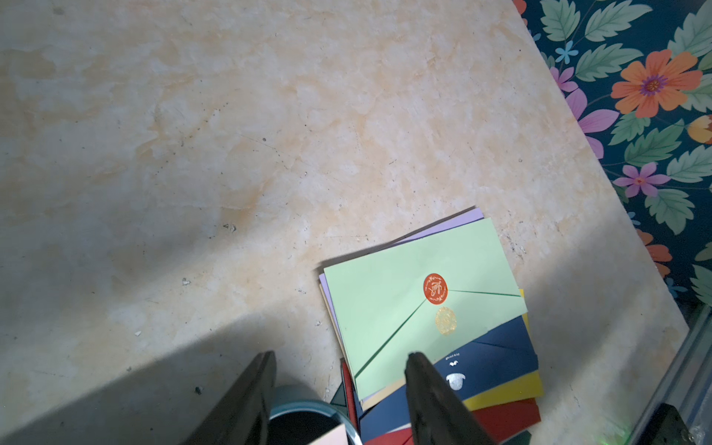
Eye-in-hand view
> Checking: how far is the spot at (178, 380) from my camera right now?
7.6 inches
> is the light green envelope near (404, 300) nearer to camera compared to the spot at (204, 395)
no
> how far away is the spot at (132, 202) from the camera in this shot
8.2 inches
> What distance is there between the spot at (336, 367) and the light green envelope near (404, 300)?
3.5 inches
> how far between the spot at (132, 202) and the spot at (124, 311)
3.2 inches
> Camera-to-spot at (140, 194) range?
8.3 inches
